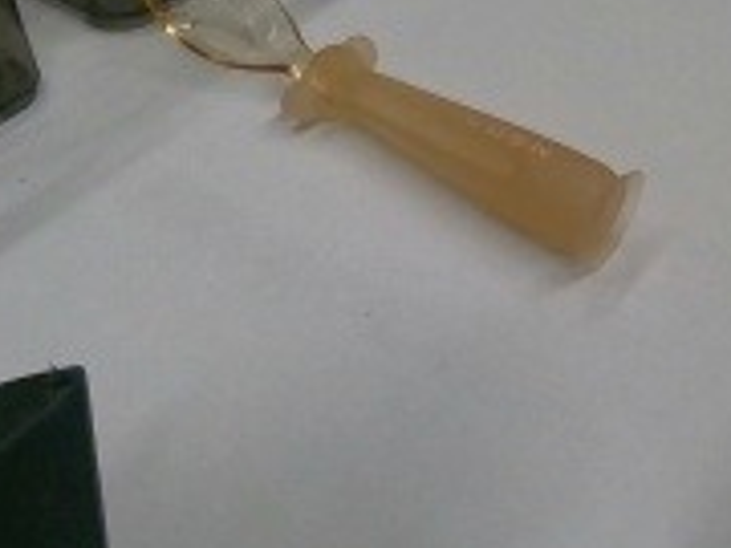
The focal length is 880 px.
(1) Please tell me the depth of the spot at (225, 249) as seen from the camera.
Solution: Somewhere near 176 mm.
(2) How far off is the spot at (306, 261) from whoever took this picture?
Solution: The depth is 174 mm.
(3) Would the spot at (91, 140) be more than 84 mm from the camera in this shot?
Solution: Yes.
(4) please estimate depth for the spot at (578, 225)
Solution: Maybe 168 mm.
